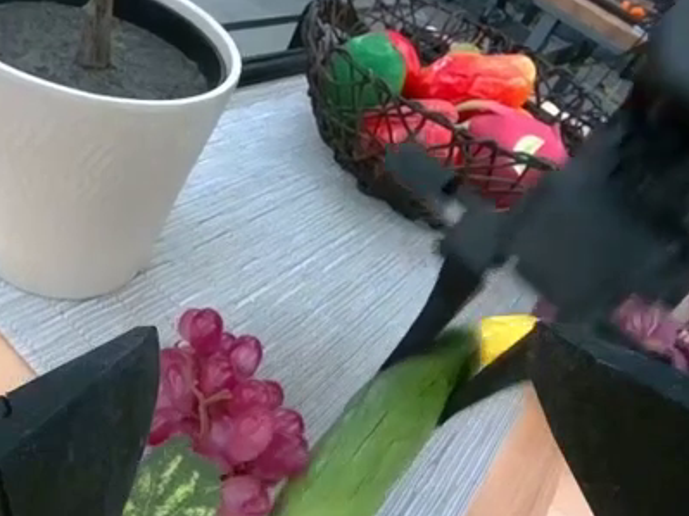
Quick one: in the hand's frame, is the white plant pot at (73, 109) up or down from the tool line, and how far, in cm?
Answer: up by 3.5 cm
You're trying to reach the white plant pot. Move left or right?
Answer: left
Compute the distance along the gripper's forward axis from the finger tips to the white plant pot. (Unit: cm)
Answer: 11.6 cm
